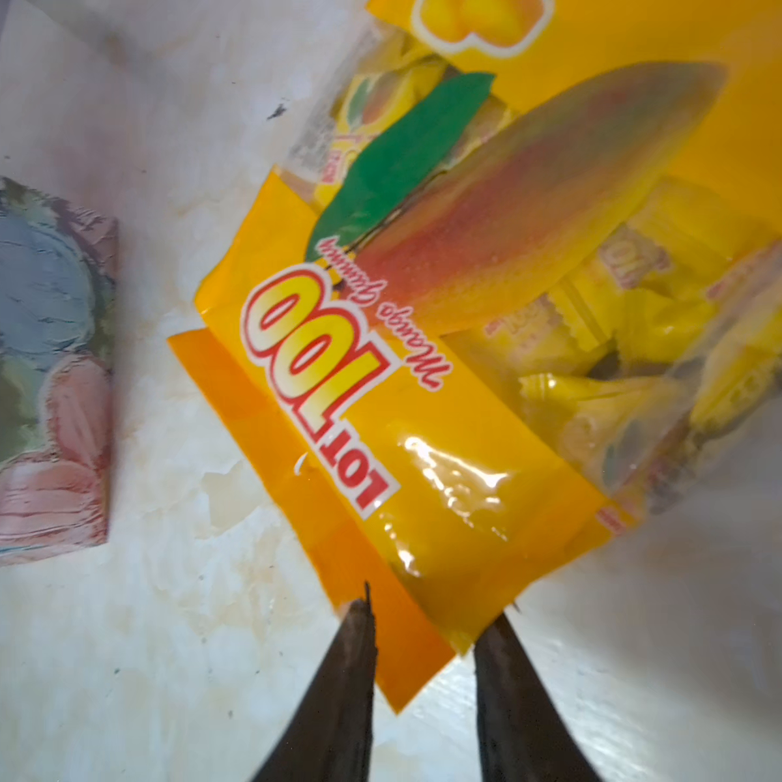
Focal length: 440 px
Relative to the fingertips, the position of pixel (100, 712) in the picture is lower.
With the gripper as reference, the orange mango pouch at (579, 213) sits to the right.
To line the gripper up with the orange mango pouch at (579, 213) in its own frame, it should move 3.8 cm to the right and 7.3 cm up.
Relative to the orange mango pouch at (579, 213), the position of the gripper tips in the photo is lower.
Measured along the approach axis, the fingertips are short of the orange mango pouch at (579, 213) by 4.3 cm.
